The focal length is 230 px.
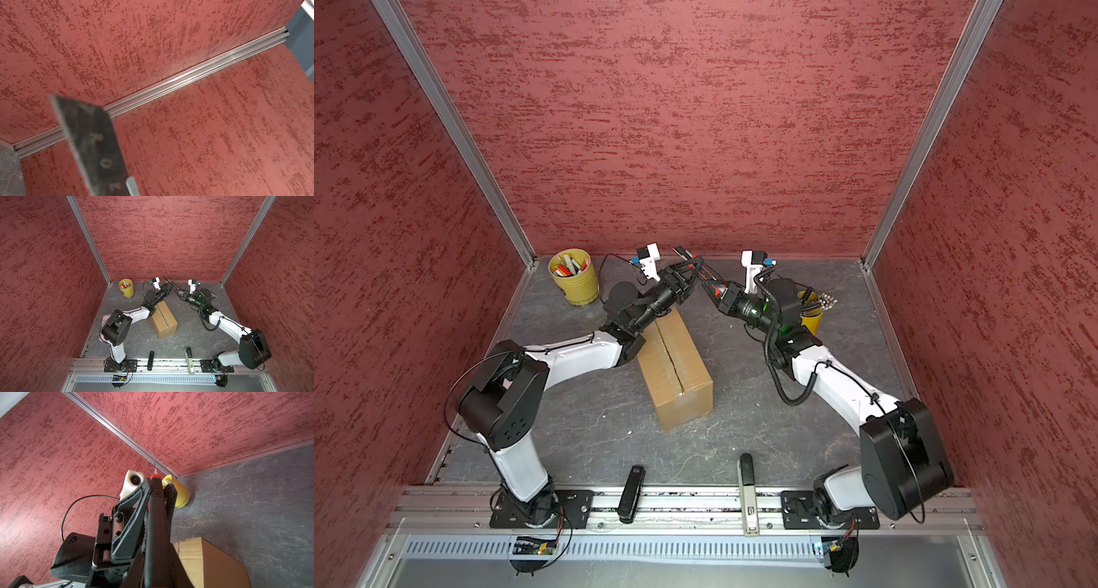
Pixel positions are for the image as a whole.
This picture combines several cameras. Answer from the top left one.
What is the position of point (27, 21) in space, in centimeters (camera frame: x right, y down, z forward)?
(-20.8, -11.1, 38.1)

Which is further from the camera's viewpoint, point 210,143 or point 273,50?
point 273,50

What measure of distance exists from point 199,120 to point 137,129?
7.77 inches

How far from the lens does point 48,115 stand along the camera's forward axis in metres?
0.63

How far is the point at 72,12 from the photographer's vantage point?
40.3 cm

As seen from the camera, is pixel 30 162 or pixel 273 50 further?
pixel 273 50

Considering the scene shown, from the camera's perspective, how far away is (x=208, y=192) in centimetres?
63.9

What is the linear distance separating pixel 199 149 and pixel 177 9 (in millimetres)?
377

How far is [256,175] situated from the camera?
2.149 ft

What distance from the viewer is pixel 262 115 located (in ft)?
2.39

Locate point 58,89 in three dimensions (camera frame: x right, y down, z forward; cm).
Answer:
(-23.6, -1.7, 55.7)

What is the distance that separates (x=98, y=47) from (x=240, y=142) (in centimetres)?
48.1

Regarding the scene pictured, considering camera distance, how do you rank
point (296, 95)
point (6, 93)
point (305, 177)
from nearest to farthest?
point (6, 93) → point (305, 177) → point (296, 95)

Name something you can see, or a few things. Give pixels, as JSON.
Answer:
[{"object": "bare blade", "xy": [97, 153]}]

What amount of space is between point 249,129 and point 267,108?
9.1cm

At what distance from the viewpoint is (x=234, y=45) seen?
769mm

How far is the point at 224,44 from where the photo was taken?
0.74 m

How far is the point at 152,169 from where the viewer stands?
0.67m
